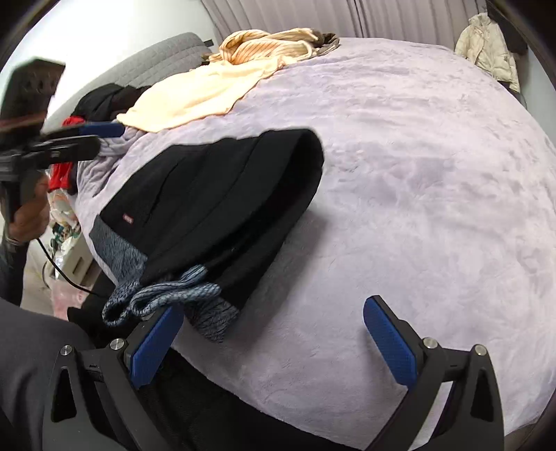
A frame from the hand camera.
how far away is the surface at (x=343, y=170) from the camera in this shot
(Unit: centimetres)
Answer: 22.6 centimetres
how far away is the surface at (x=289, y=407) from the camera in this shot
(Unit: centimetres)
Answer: 12.4 centimetres
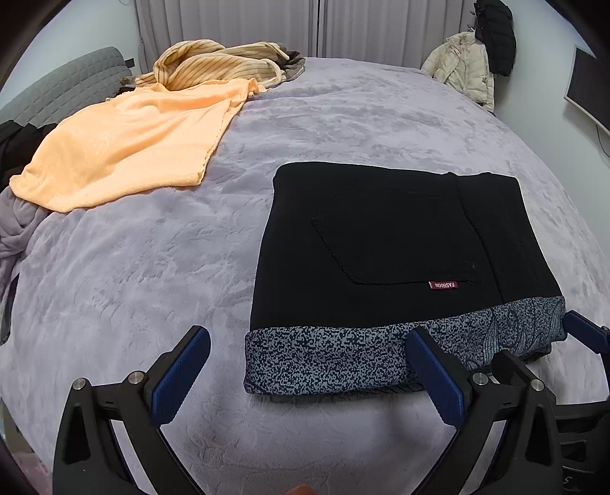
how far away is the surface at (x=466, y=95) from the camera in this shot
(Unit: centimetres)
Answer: 102.5 centimetres
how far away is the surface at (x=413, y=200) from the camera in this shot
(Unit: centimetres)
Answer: 18.0 centimetres
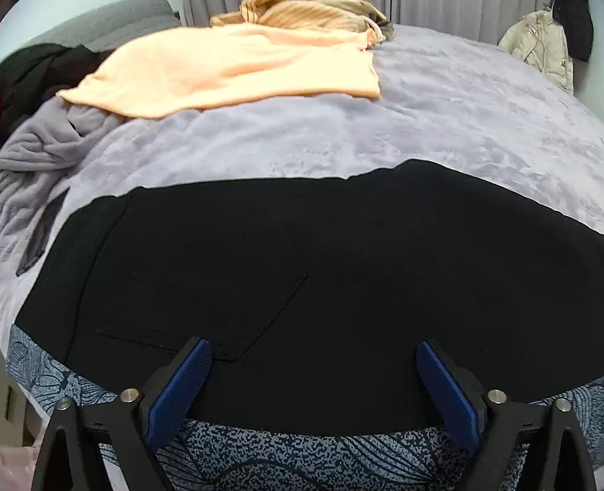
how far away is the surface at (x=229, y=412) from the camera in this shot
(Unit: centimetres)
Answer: 8.5 centimetres
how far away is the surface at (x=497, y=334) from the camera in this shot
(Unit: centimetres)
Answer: 9.2 centimetres
